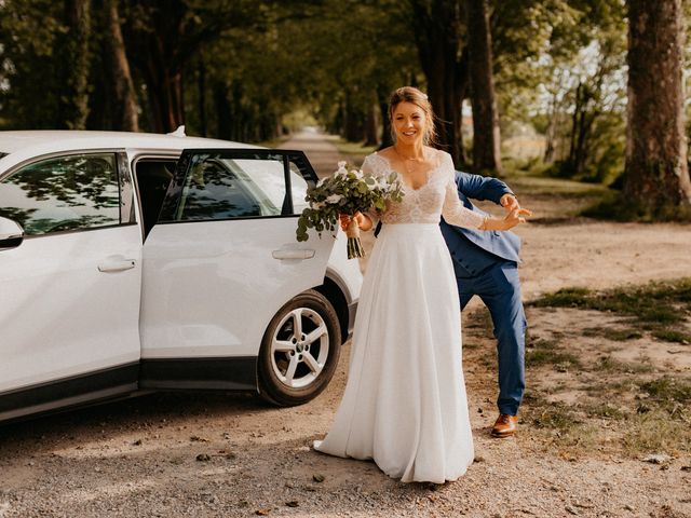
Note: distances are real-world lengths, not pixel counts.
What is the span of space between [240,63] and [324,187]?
95.7 feet

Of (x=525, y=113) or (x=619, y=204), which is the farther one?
(x=525, y=113)

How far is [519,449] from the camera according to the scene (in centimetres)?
481

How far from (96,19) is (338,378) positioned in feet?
61.4

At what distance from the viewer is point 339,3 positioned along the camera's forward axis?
30.5 metres

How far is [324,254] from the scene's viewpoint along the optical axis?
535 cm

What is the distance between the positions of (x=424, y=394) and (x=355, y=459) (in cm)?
59

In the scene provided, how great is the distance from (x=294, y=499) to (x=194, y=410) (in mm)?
1604

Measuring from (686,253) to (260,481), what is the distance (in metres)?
8.97

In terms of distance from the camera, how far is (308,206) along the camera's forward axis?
558 cm

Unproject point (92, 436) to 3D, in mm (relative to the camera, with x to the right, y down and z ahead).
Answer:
(-1468, 1030, 4965)

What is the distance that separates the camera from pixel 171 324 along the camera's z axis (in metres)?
4.84

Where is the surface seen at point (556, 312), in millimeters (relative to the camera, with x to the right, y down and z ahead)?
(2079, 527, 8438)

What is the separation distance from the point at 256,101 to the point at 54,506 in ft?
164

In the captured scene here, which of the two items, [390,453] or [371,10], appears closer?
[390,453]

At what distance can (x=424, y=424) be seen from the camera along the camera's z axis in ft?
14.0

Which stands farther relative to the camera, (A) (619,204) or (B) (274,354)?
(A) (619,204)

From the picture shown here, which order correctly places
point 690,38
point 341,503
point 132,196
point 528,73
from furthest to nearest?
point 528,73 → point 690,38 → point 132,196 → point 341,503

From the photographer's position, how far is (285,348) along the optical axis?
17.4 ft

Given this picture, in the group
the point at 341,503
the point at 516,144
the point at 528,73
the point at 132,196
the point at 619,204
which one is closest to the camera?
the point at 341,503

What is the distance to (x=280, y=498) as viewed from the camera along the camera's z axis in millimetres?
4090

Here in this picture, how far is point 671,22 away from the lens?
569 inches

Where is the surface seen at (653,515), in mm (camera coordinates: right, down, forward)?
(1417, 1179, 3938)
